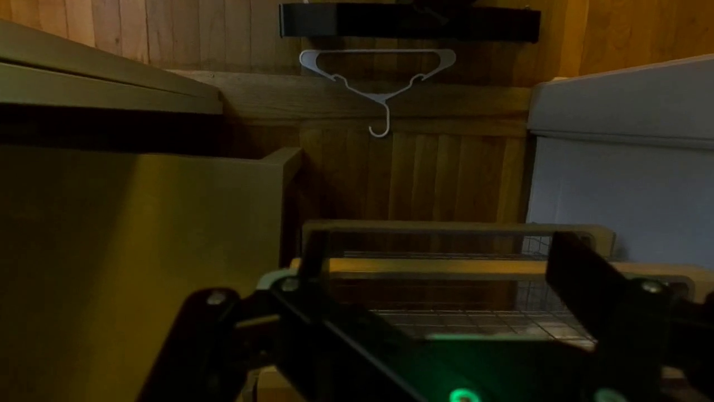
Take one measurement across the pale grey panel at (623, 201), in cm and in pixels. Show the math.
True span: about 20.7 cm
Edges: (619, 255), (628, 145)
Span in pixels = sqrt((628 - 619)^2 + (255 - 145)^2) = 110 px
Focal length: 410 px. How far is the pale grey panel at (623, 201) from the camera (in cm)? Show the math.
Depth = focal length * true span / span in pixels = 410 * 20.7 / 110 = 77.2 cm
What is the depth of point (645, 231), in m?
0.72
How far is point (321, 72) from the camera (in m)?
0.98
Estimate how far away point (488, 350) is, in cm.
9.3
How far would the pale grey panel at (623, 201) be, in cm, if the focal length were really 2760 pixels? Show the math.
Depth = focal length * true span / span in pixels = 2760 * 20.7 / 110 = 519.4 cm
